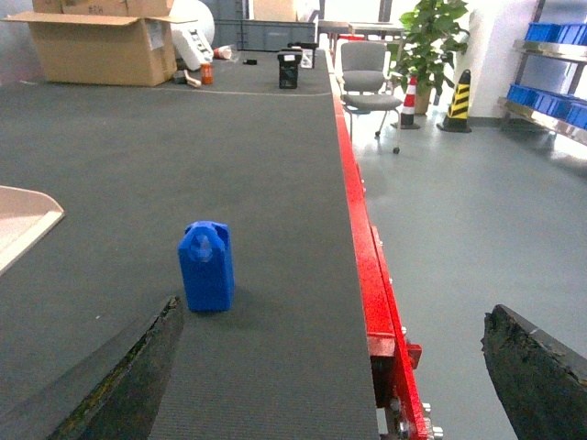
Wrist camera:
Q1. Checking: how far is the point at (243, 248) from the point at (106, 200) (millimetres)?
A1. 287

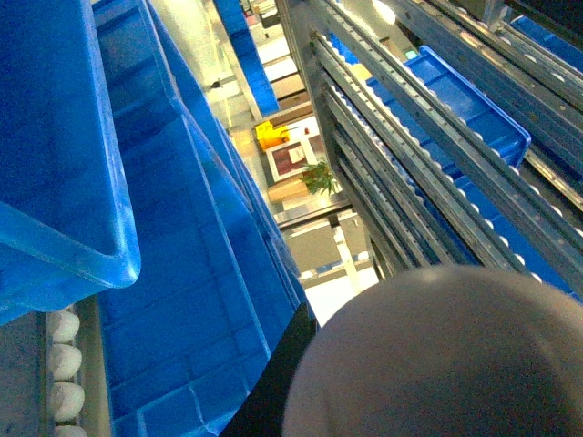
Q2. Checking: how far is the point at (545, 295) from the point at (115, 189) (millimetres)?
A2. 176

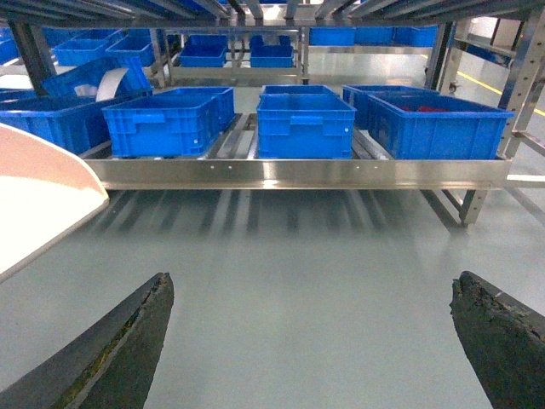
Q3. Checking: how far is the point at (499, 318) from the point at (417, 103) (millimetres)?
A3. 1559

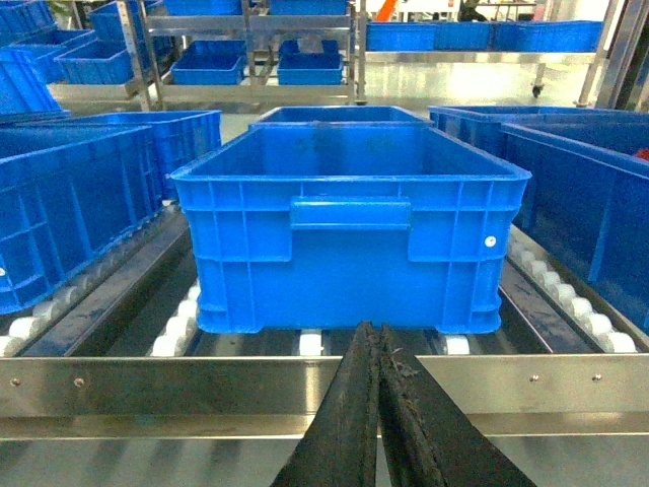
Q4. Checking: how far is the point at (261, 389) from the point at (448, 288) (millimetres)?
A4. 200

